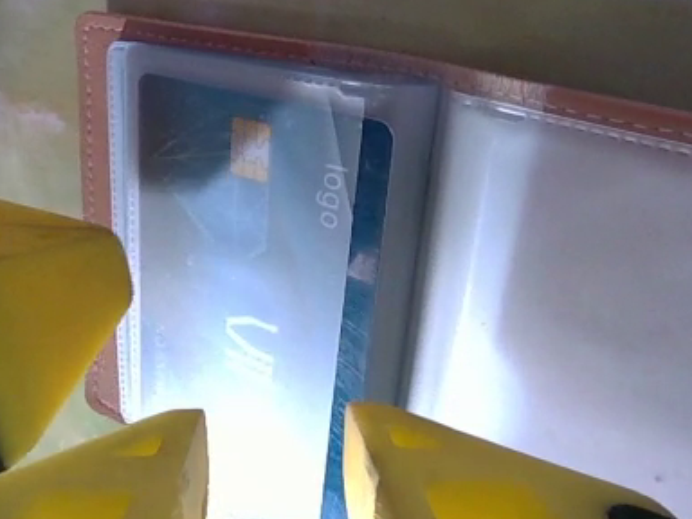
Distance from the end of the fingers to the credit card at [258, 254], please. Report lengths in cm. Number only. 4.3
